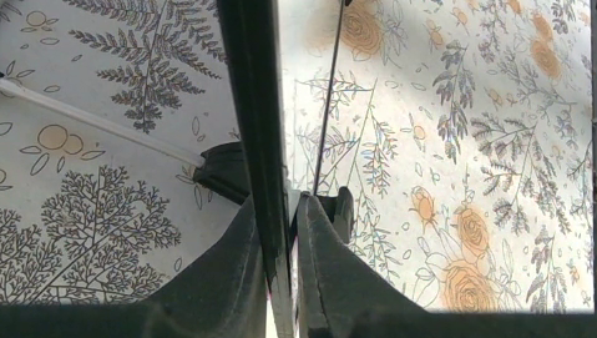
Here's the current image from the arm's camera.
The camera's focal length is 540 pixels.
Depth-wise, the spot at (51,257) or the spot at (143,5): which comes first? -> The spot at (51,257).
How do the spot at (510,155) and the spot at (16,227) compare, which is closer to the camera? -> The spot at (16,227).
I'd like the distance from the camera to the spot at (487,296). -> 301 millimeters.
How far is the spot at (510,155) from the spot at (16,227)? -> 307 millimeters.
